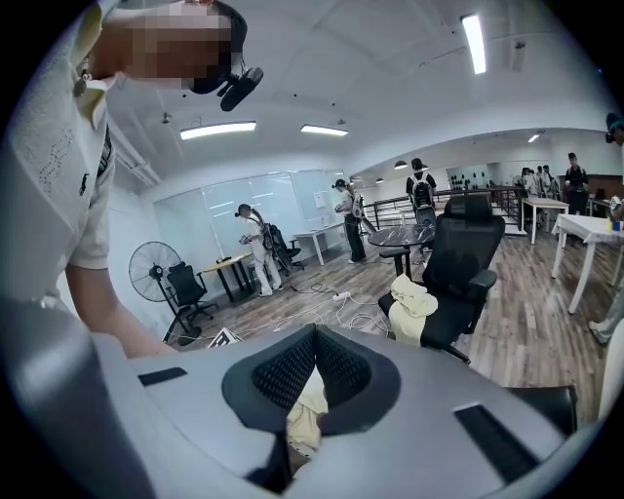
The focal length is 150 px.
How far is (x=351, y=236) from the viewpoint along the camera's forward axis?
313.1 cm

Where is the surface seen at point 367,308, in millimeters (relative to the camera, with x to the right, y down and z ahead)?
(647, 652, 1620)

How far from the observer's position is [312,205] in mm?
4734

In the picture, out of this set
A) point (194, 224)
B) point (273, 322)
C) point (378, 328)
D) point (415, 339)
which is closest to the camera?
point (415, 339)

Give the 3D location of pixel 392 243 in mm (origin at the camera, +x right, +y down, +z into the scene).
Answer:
(732, -97, 1243)

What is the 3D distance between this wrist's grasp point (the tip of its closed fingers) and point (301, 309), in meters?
2.048

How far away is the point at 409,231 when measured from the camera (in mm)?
1432

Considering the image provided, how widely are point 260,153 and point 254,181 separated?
96.3 centimetres

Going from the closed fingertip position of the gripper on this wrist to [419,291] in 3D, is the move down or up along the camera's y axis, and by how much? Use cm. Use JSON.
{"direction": "down", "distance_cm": 19.6}

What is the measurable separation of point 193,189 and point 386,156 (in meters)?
5.822

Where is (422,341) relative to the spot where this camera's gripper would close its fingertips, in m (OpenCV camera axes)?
(0.557, 0.387, 0.457)

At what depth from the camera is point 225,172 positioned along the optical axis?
3.411 metres

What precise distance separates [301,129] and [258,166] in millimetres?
1663

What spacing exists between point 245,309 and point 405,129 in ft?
20.429

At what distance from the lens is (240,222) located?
3767 millimetres

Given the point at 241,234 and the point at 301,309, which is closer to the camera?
the point at 301,309

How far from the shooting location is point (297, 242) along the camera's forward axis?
439.9 cm

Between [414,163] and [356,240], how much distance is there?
6.360ft

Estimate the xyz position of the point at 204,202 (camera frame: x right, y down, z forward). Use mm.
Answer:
(-2885, -1374, 3257)

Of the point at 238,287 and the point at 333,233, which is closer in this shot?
the point at 238,287

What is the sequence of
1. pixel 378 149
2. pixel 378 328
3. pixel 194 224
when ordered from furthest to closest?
pixel 378 149, pixel 194 224, pixel 378 328

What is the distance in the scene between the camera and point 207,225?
10.983ft

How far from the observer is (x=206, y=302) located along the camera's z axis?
3.174 metres

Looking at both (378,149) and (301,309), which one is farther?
(378,149)

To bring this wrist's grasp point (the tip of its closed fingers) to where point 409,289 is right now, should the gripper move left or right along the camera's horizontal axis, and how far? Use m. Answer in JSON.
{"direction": "right", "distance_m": 0.642}

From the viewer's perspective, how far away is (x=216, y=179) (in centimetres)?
332.0

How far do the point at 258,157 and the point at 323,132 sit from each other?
2.016 metres
